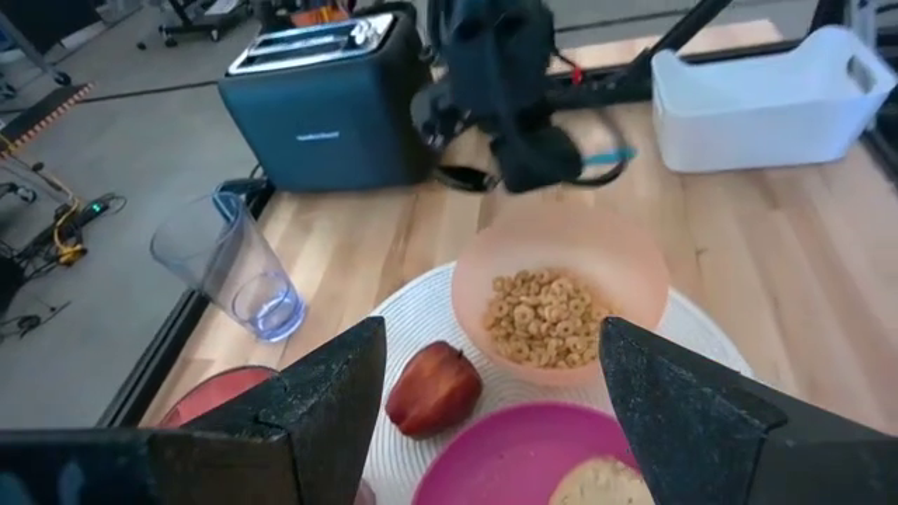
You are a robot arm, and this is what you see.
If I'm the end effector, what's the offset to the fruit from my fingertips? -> 2.7 cm to the left / 15.2 cm down / 18.7 cm forward
